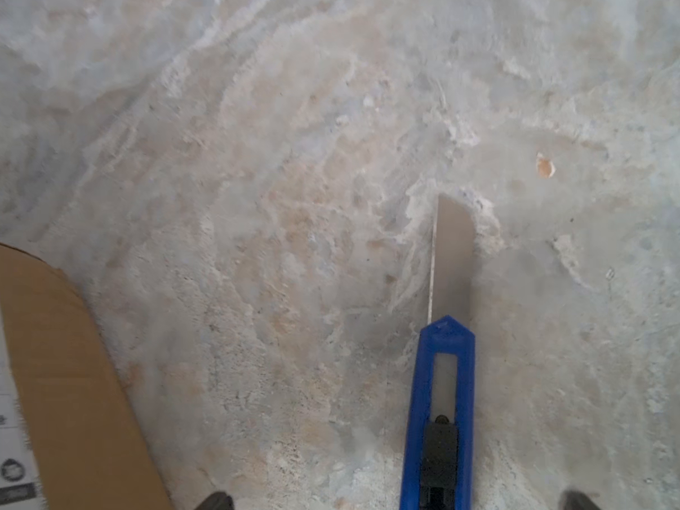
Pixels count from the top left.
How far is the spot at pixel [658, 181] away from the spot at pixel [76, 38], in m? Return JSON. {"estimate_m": 0.333}
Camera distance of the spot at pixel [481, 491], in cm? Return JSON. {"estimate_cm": 14.0}
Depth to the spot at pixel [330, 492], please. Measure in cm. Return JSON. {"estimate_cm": 15.6}
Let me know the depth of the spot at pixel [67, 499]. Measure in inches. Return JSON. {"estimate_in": 5.3}
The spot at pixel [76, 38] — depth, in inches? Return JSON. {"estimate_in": 10.7}
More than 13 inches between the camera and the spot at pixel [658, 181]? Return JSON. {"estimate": false}
